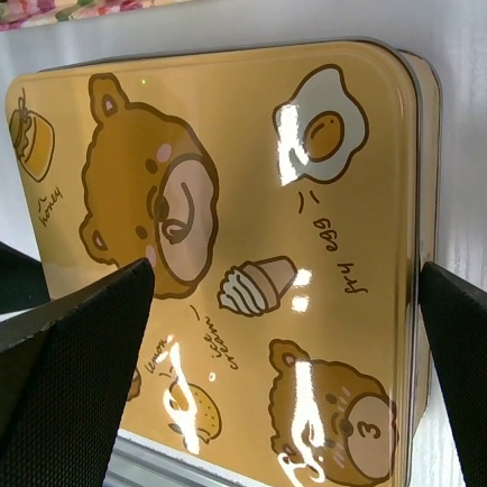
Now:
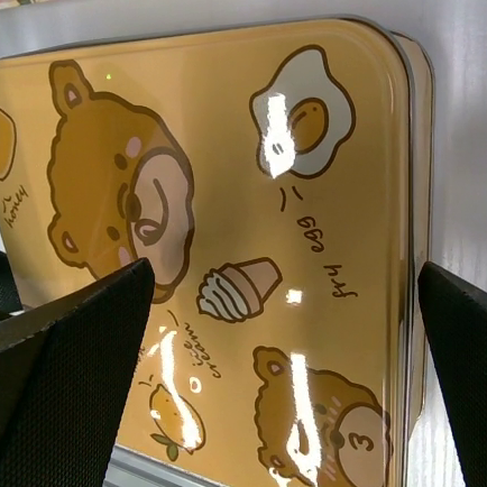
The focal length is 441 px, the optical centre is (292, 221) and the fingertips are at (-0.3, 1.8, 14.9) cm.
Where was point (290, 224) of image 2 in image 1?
[307, 225]
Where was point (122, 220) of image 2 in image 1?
[151, 220]
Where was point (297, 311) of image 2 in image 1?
[311, 306]
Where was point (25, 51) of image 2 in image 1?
[61, 63]
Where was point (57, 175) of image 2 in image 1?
[91, 178]
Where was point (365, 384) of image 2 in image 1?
[373, 375]
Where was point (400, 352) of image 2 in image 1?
[406, 346]
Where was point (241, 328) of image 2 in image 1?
[259, 321]
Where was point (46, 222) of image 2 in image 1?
[78, 221]
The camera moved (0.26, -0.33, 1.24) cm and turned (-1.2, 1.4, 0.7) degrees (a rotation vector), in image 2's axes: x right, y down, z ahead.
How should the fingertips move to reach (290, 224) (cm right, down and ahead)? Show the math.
Same point in image 1: (307, 225)
Lens distortion: small
With the camera's turn undone = (307, 225) rotated by (1.2, -1.4, -0.7) degrees = (296, 216)
Shift in y = 216 - 224 = -8 px, too small to triangulate
Depth by eye ~ 13.2 cm
Right of the camera = (x - centre x) * depth / focal length = (290 - 292) * 13.2 / 441 = -0.1 cm
Down from the camera = (y - centre y) * depth / focal length = (224 - 221) * 13.2 / 441 = 0.1 cm
Offset = (right, down, depth) - fingertips = (-0.1, 0.1, 13.2) - (-0.3, 1.8, 14.9) = (0.2, -1.7, -1.7) cm
Between the fingers? no
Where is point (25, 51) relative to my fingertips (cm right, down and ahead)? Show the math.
Same point in image 1: (61, 63)
Lens distortion: small
With the camera's turn undone = (61, 63) rotated by (1.2, -1.4, -0.7) degrees = (43, 53)
Shift in x = 43 - 25 = 18 px
Pixels from centre = 43 - 292 = -249 px
Depth = (focal length * move right - pixels from centre * move ahead) / shift = (441 * 0.26 - (-249) * 1.24) / 18 = (114.66 - (-308.76)) / 18 = 423.42 / 18 = 23.5 cm
Right of the camera ~ -14.4 cm
Down from the camera ~ -9.3 cm
Offset = (right, down, depth) - fingertips = (-14.4, -9.3, 23.5) - (-0.3, 1.8, 14.9) = (-14.1, -11.1, 8.6) cm
Between the fingers? no
